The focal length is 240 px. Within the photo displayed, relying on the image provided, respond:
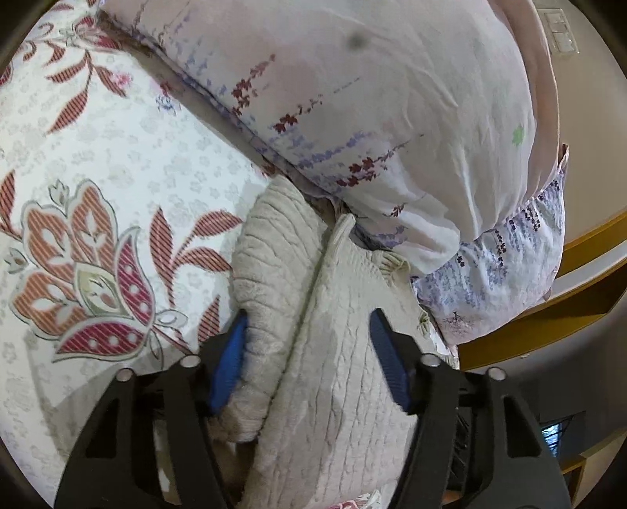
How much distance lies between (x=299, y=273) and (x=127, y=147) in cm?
12.7

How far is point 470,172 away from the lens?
0.545 feet

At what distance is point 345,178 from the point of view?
0.580 ft

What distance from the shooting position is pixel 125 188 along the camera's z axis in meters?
0.089

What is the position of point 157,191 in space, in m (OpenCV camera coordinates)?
(-0.081, -0.034, 0.104)

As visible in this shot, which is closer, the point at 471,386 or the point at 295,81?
the point at 471,386

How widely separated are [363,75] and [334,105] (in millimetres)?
27

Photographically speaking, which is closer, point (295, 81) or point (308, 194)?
point (295, 81)

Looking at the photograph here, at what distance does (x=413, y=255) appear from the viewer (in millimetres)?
250

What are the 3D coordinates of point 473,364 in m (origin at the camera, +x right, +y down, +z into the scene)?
(1.200, 0.814, 1.363)

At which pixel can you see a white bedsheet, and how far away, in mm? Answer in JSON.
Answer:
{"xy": [117, 165], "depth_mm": 86}

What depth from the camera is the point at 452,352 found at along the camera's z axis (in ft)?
1.985

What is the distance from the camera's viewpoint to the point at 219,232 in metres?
0.131

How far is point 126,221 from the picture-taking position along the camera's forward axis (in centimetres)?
8.6

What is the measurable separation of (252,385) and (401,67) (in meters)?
0.192

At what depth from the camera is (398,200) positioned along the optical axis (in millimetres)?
194

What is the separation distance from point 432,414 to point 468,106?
0.590 ft

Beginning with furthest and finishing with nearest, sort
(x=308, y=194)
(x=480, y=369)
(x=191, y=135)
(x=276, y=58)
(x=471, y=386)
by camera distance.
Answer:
(x=480, y=369) → (x=308, y=194) → (x=191, y=135) → (x=276, y=58) → (x=471, y=386)
